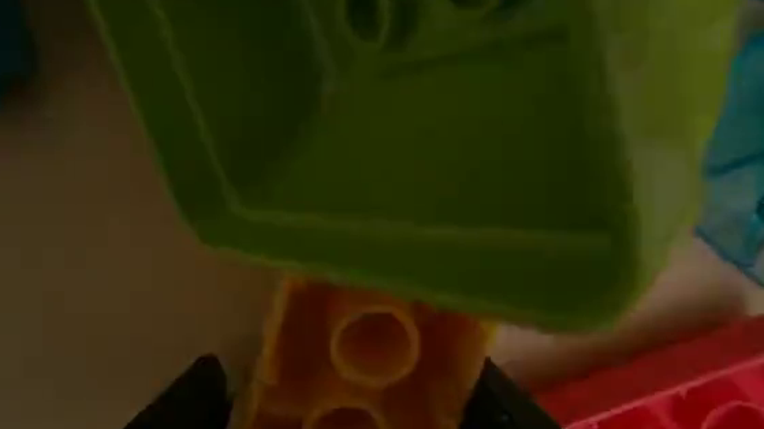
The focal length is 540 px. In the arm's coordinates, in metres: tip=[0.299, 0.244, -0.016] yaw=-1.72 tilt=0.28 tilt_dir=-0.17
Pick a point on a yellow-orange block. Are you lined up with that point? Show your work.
Yellow-orange block: pixel (360, 400)
Going straight down, the gripper lands at: (341, 380)
Offset right in the image ~ 0.003 m
Offset up in the image ~ 0.008 m (measured parallel to the ground, though from here the point appears below the landing spot)
Image right, in the arm's axes = (cos(yaw), sin(yaw)) = (cos(-1.72), sin(-1.72)) = (-0.149, -0.989)
Image up, in the arm's axes = (-sin(yaw), cos(yaw)) = (0.989, -0.149)
Move = offset right * image right + offset up * image up = 0.003 * (-0.149, -0.989) + 0.008 * (0.989, -0.149) = (0.007, -0.004) m
Target = tip + move = (0.299, 0.244) + (0.007, -0.004) = (0.306, 0.240) m
Length of the move = sqrt(0.007**2 + (-0.004)**2) = 0.008 m
Lined up (within 0.02 m)? 0.008 < 0.02, so yes
